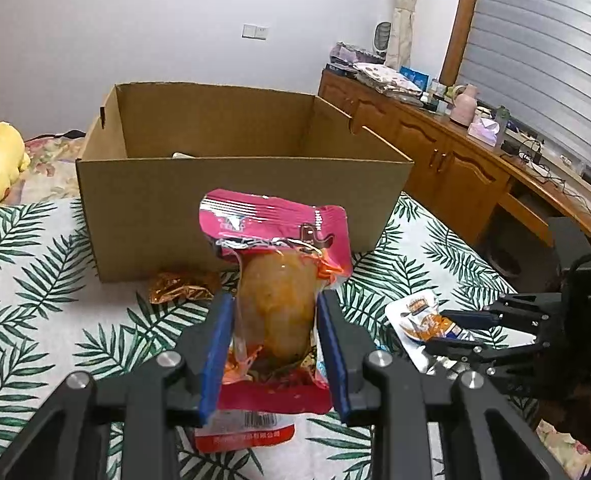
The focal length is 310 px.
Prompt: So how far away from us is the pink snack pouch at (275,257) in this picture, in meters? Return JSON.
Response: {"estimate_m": 0.13}

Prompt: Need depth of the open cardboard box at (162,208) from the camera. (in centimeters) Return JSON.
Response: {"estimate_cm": 22}

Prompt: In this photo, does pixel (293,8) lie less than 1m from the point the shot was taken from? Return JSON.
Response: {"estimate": false}

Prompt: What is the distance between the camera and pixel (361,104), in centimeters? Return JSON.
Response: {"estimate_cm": 186}

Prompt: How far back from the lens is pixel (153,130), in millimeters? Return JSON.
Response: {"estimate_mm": 387}

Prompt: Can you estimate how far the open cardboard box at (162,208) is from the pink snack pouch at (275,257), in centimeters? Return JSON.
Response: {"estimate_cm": 13}

